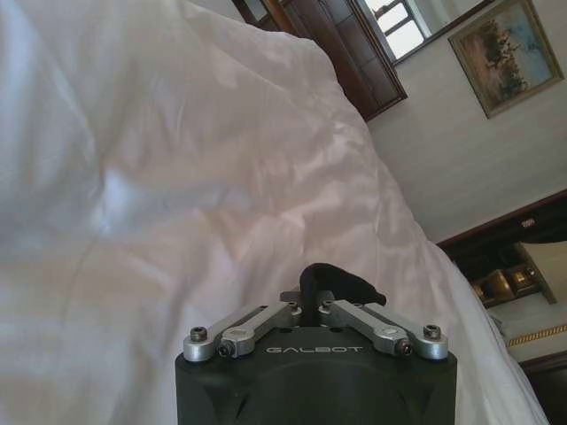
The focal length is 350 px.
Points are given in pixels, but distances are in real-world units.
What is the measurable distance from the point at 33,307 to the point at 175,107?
17.0cm

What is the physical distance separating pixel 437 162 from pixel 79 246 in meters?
3.538

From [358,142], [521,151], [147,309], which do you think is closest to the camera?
[147,309]

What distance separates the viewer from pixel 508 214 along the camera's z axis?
3.315 metres

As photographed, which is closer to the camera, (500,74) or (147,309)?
(147,309)

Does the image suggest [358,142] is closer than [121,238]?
No

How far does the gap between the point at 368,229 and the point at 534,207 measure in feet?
10.871

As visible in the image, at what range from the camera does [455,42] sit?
2886mm

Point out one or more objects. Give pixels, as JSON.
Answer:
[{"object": "black clothes", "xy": [336, 280]}]

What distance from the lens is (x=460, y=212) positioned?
3468mm

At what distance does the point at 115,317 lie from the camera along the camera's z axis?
182 millimetres

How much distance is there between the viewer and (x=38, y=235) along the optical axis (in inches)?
6.76

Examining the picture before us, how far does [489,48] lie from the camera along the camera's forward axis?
2.856m

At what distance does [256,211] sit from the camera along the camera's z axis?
0.364 metres

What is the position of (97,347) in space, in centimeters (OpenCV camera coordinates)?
(-9.1, 6.3, 16.7)

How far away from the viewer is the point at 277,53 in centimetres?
65.1

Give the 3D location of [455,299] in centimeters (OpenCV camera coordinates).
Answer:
(66.2, 32.0, 134.9)

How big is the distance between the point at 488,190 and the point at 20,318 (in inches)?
149.54
